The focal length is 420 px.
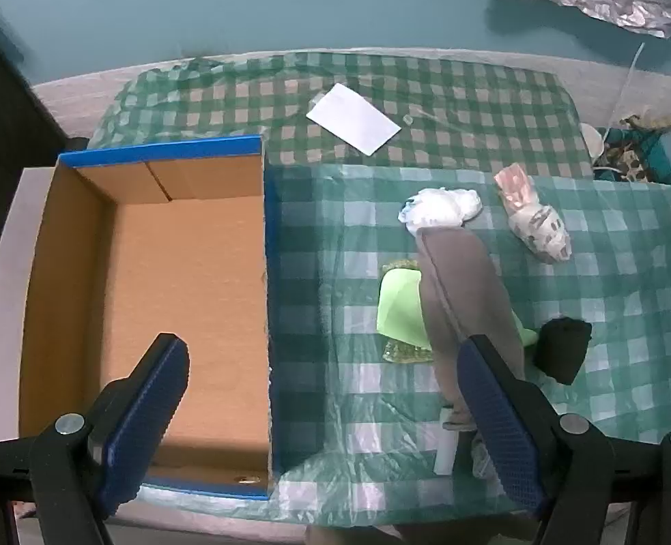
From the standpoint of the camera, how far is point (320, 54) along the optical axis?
0.887 metres

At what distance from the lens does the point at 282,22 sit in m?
0.799

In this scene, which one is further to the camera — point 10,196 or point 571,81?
point 571,81

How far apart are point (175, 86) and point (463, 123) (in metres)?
0.696

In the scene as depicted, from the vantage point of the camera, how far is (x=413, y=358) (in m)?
0.402

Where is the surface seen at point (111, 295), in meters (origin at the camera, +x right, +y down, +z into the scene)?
(-0.245, 0.031, 0.415)

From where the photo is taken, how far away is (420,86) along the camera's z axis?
89.5 centimetres

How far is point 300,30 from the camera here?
0.826 meters

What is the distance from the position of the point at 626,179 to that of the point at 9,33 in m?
1.865

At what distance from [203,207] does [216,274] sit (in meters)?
0.083

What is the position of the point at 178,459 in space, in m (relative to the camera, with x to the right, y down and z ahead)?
(-0.151, 0.188, 0.364)

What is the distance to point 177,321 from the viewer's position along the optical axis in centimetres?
40.9

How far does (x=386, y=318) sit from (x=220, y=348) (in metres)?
0.165

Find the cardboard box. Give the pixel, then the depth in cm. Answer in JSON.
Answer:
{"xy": [187, 270], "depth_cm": 42.7}

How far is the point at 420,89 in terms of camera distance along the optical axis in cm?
89.4

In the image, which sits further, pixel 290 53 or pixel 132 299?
pixel 290 53

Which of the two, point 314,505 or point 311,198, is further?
point 311,198

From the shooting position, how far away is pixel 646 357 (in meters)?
0.401
